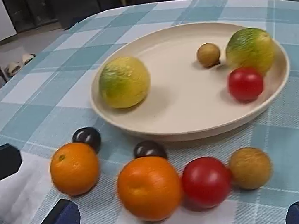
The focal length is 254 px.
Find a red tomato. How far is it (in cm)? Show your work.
Location: (206, 181)
Edges: (206, 156), (206, 209)
Size in pixels = 209 - 156 = 53 px
Actual size ≈ 3.6 cm
Depth = focal length · actual size / size in pixels = 254 · 3.6 / 53 = 17.3 cm
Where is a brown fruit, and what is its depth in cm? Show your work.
Location: (249, 167)
Edges: (245, 147), (257, 189)
Size in pixels = √((257 - 245)² + (189 - 147)²) = 44 px
Actual size ≈ 3.1 cm
Depth = focal length · actual size / size in pixels = 254 · 3.1 / 44 = 17.9 cm
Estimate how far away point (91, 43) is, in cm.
45.1
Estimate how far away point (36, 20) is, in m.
2.451
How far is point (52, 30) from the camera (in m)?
2.418
